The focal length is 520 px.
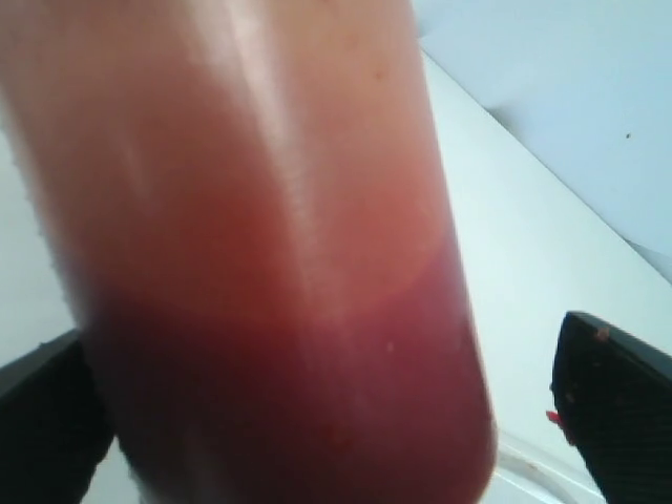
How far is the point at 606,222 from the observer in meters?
0.40

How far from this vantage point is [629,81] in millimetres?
358

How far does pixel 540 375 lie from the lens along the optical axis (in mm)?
283

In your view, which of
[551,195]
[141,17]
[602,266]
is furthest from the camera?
[551,195]

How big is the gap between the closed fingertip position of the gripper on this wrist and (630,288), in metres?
0.30

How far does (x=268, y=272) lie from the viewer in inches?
2.76

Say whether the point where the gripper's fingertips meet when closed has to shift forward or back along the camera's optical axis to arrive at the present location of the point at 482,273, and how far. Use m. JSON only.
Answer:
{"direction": "forward", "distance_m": 0.214}

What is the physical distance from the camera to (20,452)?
81 millimetres

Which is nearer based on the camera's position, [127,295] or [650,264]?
[127,295]

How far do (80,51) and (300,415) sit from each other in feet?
0.18

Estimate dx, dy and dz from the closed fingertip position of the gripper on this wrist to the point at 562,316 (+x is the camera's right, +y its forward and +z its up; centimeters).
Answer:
(13.7, 19.8, -1.9)

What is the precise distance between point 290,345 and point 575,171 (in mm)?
399

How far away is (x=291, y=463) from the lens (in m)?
0.08

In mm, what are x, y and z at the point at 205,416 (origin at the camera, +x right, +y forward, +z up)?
(-19, 76, -27)

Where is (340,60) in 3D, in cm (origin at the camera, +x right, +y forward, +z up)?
(0.1, 7.1, 2.3)

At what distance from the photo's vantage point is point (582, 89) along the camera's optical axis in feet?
1.29

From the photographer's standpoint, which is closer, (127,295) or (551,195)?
(127,295)

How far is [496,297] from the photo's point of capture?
12.60 inches

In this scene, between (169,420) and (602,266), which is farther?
(602,266)

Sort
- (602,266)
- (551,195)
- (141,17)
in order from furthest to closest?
(551,195)
(602,266)
(141,17)

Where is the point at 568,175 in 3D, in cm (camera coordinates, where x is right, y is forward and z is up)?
(18.8, 42.1, 4.4)

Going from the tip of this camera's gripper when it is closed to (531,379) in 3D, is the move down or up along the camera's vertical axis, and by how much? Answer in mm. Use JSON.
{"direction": "down", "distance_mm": 46}

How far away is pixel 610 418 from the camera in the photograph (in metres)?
0.10

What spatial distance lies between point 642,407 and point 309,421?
0.190 ft

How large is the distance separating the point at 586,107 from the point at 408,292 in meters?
0.38

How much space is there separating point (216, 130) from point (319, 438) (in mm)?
46
